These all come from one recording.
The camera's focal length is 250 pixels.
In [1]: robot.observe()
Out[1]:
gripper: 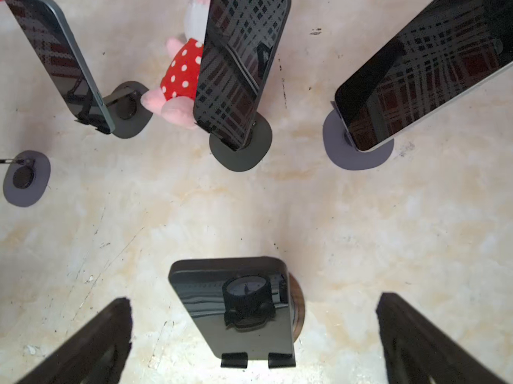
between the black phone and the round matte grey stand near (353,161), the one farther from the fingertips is the round matte grey stand.
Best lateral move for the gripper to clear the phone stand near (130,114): right.
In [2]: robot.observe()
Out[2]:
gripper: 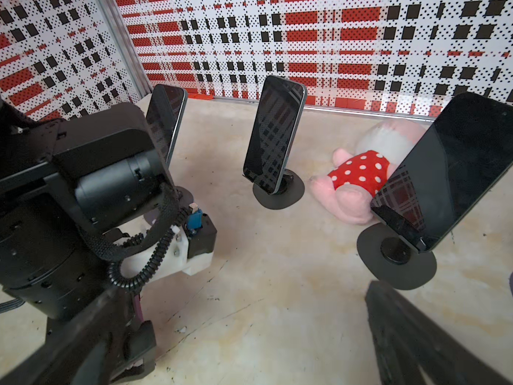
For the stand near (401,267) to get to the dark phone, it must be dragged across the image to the left.
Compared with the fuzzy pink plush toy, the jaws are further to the left in the image.
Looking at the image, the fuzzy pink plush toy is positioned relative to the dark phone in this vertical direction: down.
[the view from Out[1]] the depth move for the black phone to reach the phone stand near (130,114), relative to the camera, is farther
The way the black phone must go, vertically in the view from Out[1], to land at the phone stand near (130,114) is down.
